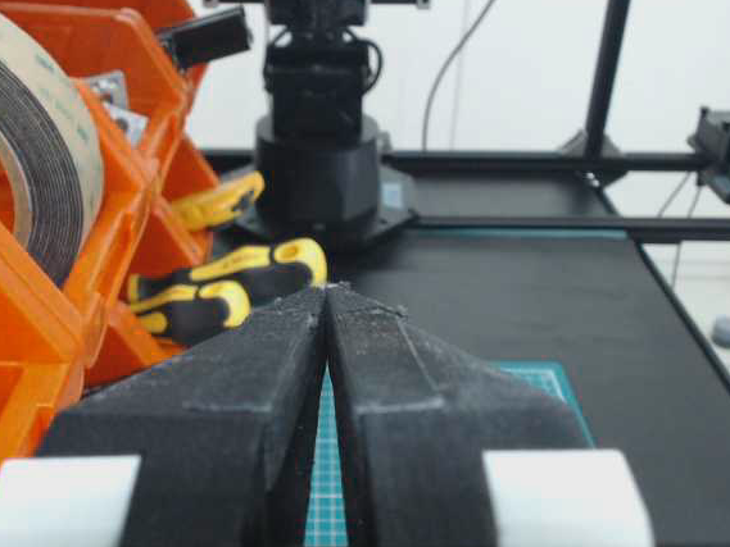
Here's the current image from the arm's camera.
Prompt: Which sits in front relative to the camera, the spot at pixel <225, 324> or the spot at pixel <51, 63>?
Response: The spot at pixel <51, 63>

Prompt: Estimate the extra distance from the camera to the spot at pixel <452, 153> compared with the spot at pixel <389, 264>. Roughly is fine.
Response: 20 centimetres

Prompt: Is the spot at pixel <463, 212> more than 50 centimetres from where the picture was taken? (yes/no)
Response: Yes

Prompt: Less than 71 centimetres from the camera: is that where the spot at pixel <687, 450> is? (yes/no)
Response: Yes

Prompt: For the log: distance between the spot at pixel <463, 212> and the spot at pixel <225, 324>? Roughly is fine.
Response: 52 centimetres

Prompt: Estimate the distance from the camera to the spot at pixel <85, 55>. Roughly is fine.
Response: 37 centimetres

